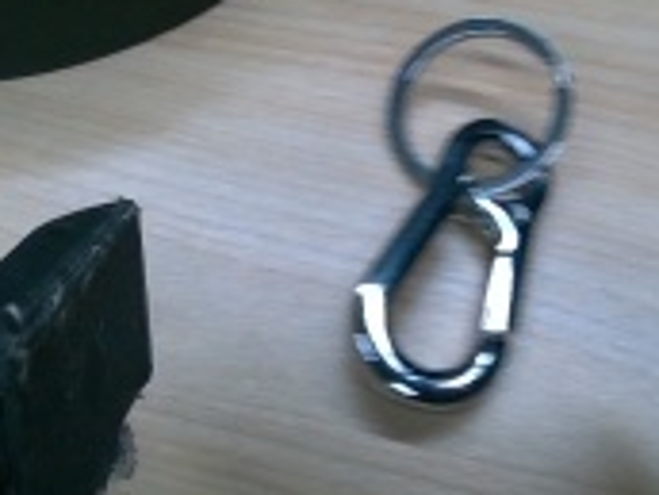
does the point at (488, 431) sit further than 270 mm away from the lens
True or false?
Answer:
false
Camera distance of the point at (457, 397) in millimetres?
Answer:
~117 mm
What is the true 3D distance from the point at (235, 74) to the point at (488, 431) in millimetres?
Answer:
~74 mm
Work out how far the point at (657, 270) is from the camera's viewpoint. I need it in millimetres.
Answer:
~127 mm
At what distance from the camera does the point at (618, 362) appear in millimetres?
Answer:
~120 mm
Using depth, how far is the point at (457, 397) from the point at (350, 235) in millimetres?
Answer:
~31 mm
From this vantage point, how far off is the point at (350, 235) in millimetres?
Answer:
~131 mm
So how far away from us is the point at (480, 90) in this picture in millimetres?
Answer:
~144 mm
